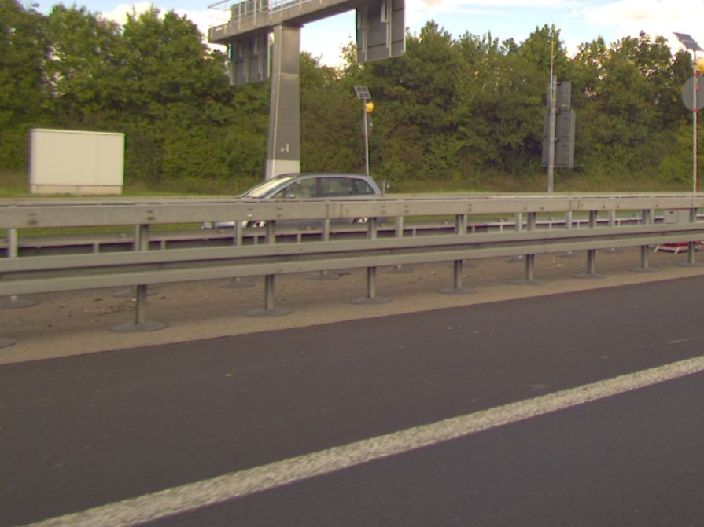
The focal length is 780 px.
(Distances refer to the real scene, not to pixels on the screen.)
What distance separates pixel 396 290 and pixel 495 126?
4430 centimetres

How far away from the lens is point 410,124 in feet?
172

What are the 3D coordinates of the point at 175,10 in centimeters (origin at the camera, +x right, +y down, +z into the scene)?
(-1085, -1522, 5008)

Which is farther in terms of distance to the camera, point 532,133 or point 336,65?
point 336,65

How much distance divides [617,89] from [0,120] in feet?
136

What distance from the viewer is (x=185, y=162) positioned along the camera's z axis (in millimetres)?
48437

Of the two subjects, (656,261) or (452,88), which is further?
(452,88)

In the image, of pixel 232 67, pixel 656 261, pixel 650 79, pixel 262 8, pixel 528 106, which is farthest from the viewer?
pixel 650 79

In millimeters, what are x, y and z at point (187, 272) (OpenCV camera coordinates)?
(-1545, 62, 8015)

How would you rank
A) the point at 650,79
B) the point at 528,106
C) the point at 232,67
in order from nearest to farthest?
the point at 232,67 < the point at 528,106 < the point at 650,79

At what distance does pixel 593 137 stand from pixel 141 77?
31565 mm

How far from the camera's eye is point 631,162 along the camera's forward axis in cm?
5735

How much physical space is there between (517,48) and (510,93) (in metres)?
9.71

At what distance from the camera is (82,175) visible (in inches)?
1029

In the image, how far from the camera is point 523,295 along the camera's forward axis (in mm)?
9584

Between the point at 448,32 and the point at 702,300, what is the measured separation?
162ft

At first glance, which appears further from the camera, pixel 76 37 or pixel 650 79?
pixel 650 79

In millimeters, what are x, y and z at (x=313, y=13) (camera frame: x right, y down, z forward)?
(-1366, -8572, 27801)

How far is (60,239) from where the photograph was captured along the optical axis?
10.1 m

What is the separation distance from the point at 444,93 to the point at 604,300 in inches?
1774

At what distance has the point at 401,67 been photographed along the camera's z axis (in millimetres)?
52665

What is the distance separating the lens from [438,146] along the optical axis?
52.1m

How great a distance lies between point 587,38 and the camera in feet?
209
